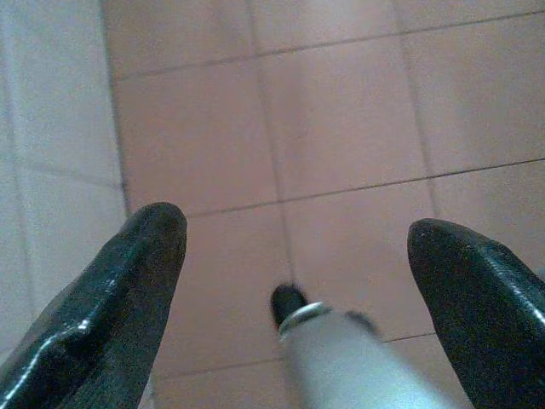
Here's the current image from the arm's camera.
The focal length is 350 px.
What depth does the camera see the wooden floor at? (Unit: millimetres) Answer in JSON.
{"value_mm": null}

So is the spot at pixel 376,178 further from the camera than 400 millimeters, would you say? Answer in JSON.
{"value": true}

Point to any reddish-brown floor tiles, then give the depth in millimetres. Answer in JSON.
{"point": [341, 128], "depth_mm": 679}

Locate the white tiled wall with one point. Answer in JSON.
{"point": [51, 170]}

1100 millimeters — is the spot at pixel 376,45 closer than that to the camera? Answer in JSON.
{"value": true}

